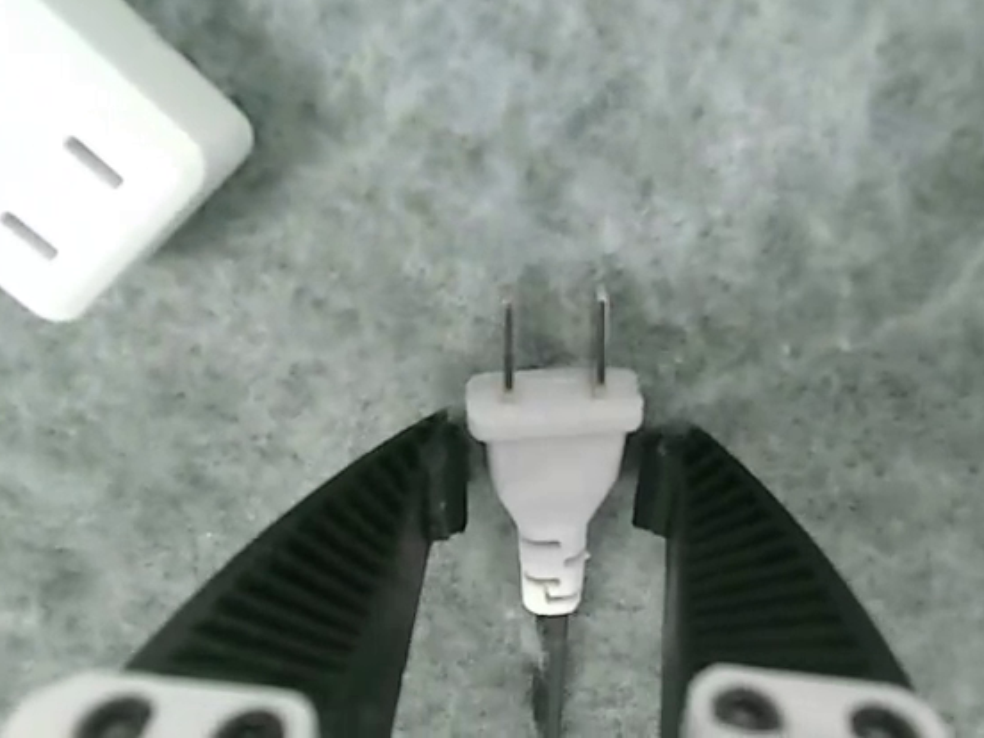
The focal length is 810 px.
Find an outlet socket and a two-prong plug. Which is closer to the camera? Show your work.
Outlet socket: pixel (56, 150), depth: about 9.4 cm
Two-prong plug: pixel (555, 414), depth: about 11.5 cm
Compare the depths: 9.4 < 11.5
Answer: outlet socket
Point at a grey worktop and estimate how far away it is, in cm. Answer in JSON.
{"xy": [840, 150], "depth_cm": 11.0}
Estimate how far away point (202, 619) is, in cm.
8.4
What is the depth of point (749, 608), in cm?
8.8
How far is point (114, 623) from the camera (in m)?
0.141
